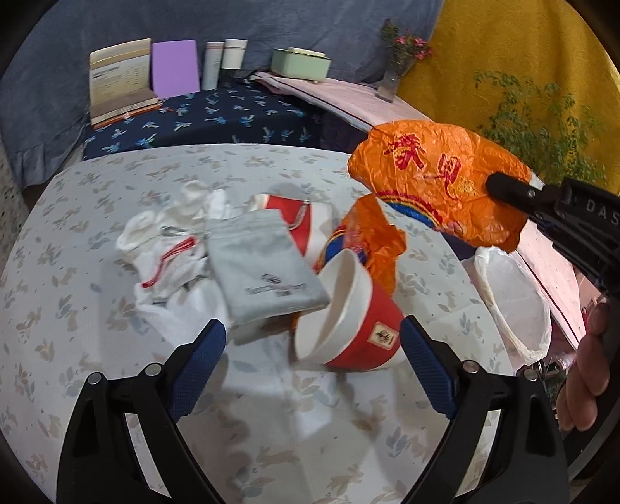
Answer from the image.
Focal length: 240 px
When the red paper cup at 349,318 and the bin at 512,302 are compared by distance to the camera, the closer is the red paper cup.
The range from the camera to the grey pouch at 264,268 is 17.4 centimeters.
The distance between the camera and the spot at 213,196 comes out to 21.9 centimeters.
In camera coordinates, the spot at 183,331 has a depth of 15.6 centimeters.
